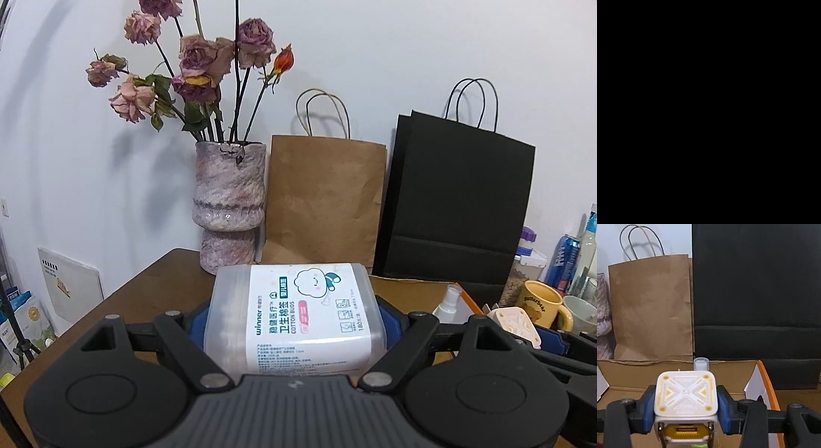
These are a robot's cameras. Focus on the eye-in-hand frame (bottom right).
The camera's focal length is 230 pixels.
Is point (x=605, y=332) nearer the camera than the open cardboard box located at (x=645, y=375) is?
nope

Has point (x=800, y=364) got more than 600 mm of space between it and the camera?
nope

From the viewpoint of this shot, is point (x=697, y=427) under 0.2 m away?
yep

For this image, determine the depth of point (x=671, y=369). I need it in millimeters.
420 mm

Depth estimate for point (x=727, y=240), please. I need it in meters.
0.388 m

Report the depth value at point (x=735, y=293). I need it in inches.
16.1 in

